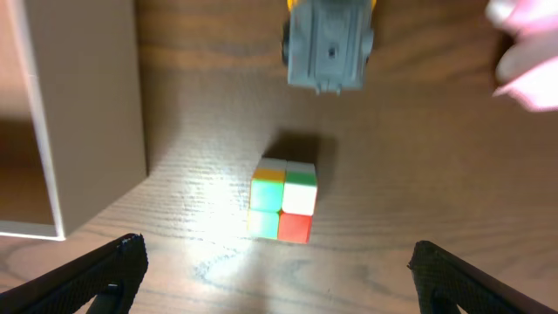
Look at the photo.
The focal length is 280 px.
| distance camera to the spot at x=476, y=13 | 8.2 in |
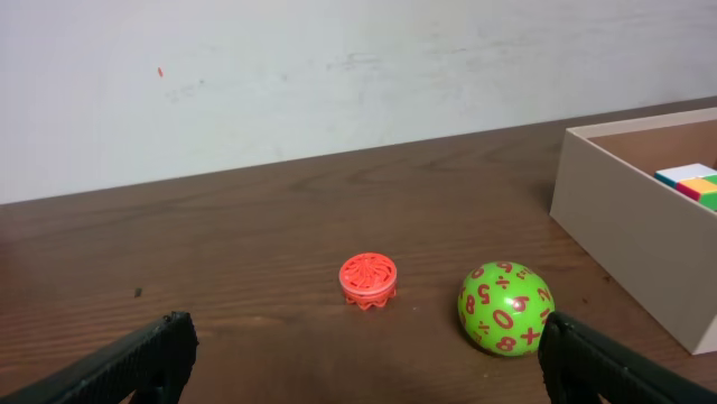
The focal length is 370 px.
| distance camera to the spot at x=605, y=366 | 2.9 in |
